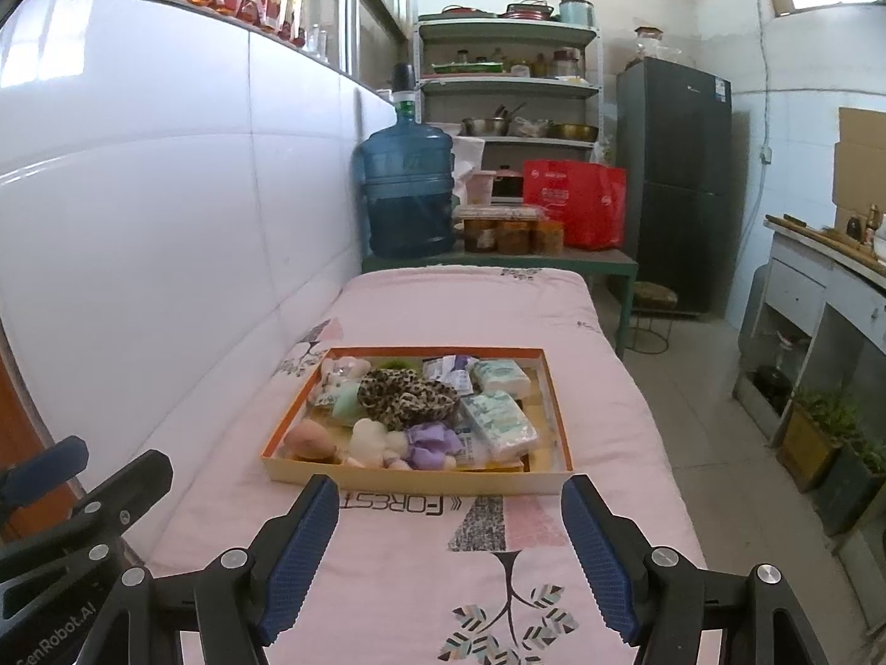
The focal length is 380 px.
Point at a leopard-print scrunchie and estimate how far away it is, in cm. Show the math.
Position in the image: (407, 395)
Opposite edges: (358, 401), (458, 395)
Size in the image = √((458 - 358)² + (401 - 395)²) = 100 px
Real size ≈ 10.6 cm
Depth = focal length × real size / size in the image = 380 × 10.6 / 100 = 40.3 cm
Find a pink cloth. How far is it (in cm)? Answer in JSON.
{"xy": [460, 606], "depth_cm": 24.8}
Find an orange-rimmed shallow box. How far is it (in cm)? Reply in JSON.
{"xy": [423, 482], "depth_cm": 33.2}
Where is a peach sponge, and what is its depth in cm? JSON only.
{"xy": [309, 437], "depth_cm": 36.1}
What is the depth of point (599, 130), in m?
1.62
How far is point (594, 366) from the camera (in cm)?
53.3
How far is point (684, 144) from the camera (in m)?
1.45
